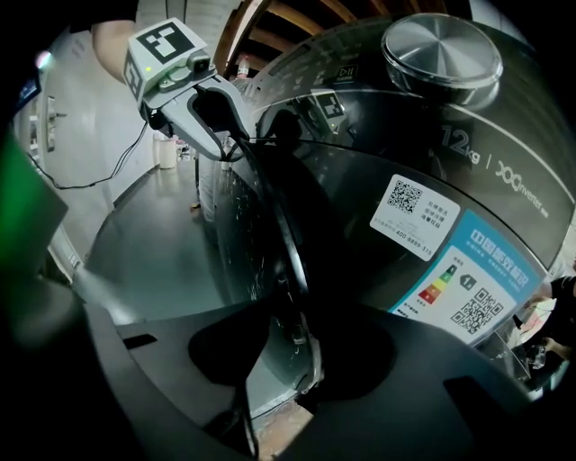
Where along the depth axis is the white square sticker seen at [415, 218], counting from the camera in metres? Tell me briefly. Looks like 0.060 m.
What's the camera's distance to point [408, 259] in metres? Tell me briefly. Estimated at 0.064 m.
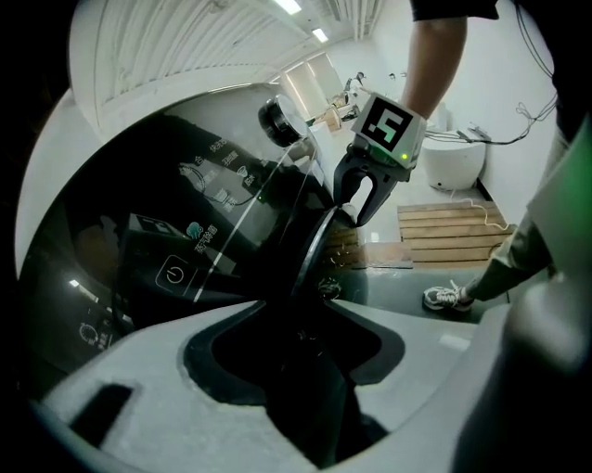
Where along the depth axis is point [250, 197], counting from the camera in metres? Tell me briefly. Looks like 0.106 m.
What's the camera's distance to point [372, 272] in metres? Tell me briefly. Estimated at 0.737 m.
